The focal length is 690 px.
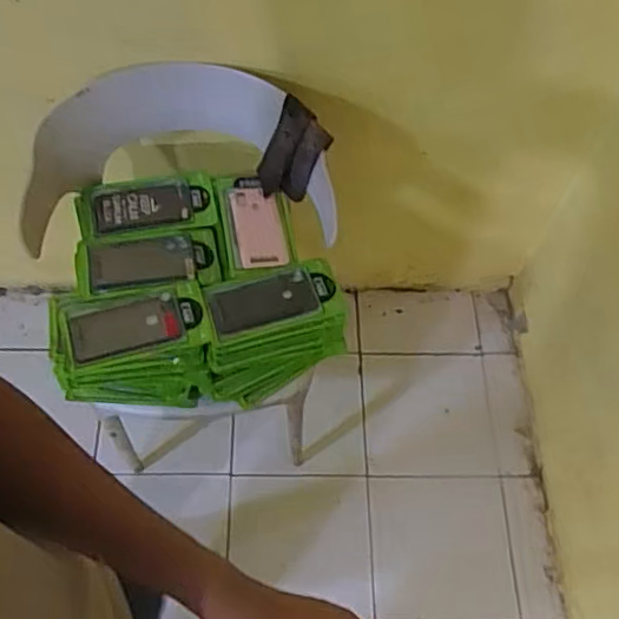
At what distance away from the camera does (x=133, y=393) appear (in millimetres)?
1045

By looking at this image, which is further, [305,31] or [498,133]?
[498,133]

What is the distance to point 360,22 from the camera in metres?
0.973

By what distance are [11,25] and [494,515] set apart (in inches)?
49.68

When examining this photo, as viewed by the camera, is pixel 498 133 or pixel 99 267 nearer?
pixel 99 267

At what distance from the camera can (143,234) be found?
1.063 meters

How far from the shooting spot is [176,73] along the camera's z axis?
103.0 centimetres

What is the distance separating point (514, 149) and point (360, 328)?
55.3 cm

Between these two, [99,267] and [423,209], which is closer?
[99,267]

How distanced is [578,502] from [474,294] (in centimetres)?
56.2

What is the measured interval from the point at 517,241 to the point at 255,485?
2.511ft

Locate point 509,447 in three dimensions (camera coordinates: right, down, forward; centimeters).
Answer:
(43.6, 30.0, 150.7)

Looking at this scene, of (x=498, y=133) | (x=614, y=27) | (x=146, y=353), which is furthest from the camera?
(x=498, y=133)

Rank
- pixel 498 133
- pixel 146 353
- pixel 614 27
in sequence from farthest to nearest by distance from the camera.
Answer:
pixel 498 133
pixel 614 27
pixel 146 353

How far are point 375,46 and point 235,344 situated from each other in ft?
1.600

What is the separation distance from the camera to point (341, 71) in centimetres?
108.6

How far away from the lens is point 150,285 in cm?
100.9

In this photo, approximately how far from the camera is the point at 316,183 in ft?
3.555

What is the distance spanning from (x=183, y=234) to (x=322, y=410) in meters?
0.620

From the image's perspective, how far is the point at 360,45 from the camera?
101.9 centimetres

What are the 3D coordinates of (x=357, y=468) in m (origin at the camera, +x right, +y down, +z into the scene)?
(0.104, 0.343, 1.492)

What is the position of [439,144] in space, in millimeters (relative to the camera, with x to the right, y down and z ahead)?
(235, -299, 1243)

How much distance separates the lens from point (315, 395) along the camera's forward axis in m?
1.542
